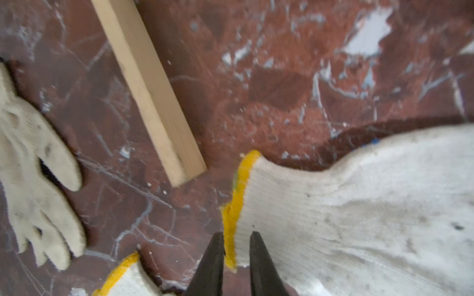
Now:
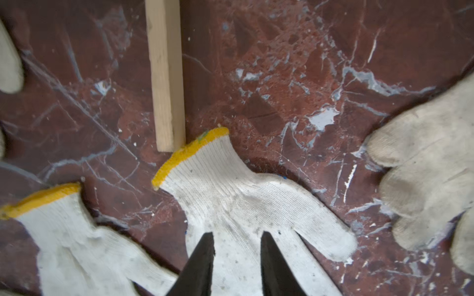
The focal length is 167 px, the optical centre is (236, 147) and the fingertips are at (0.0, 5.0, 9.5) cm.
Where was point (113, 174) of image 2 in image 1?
[158, 232]
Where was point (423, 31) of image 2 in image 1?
out of view
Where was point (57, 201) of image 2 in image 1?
[123, 276]
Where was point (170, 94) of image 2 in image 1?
[161, 120]
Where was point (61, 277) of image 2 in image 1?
out of view
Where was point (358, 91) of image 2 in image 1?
out of view
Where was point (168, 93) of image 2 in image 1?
[159, 119]
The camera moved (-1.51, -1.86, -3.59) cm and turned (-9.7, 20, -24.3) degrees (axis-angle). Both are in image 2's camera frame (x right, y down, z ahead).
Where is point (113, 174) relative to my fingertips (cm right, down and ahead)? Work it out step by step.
Same point in image 1: (158, 232)
Lens distortion: small
Without the rotation = (158, 232) rotated by (9.7, -20, 24.3) degrees = (46, 158)
Parallax in x = 46 − 113 = -67 px
Pixels from centre = 46 − 236 = -190 px
Depth = (focal length × move right − pixels from centre × move ahead) ÷ parallax = (167 × (-1.51) − (-190) × (-3.59)) ÷ (-67) = (-252.17 − 682.1) ÷ (-67) = -934.27 ÷ (-67) = 13.9 cm
Right of the camera ≈ -10.3 cm
Down from the camera ≈ 2.1 cm
Offset = (right, down, depth) − fingertips = (-10.3, 2.1, 13.9) − (0.0, 5.0, 9.5) = (-10.3, -2.9, 4.4) cm
Between the fingers? no
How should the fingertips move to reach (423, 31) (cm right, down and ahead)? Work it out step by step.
Same point in image 1: out of view, so can't triangulate
Estimated depth ≈ 11.1 cm
Right of the camera ≈ 12.5 cm
Down from the camera ≈ -7.3 cm
Offset = (right, down, depth) − fingertips = (12.5, -7.3, 11.1) − (0.0, 5.0, 9.5) = (12.5, -12.3, 1.6) cm
Between the fingers? no
